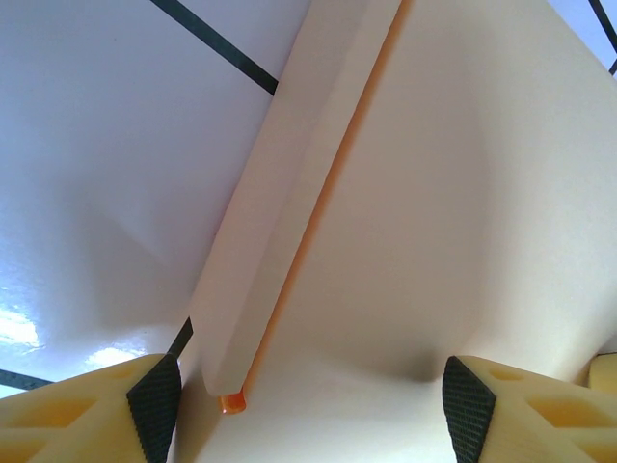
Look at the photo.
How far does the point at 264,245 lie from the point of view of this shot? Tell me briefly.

It's 0.074 m away.

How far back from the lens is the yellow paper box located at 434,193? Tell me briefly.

Maybe 0.087 m.

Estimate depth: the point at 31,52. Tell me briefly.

Estimated at 0.081 m.

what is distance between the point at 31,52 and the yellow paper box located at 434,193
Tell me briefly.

They're about 0.093 m apart.

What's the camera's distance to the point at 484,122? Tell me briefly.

0.090 m.

